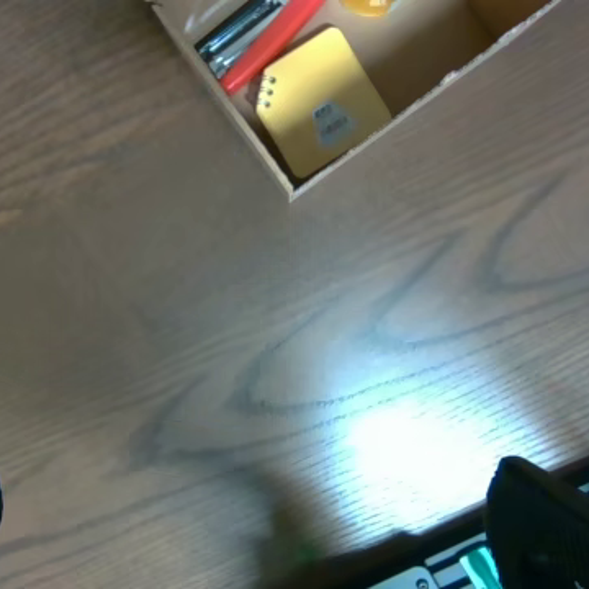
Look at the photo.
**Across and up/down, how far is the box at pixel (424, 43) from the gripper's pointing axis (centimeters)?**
right: 13.3 centimetres / up: 6.8 centimetres

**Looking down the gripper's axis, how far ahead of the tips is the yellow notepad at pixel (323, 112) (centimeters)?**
32.4 centimetres

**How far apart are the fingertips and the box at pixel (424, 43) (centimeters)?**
37.7 centimetres

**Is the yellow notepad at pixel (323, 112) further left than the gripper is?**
no

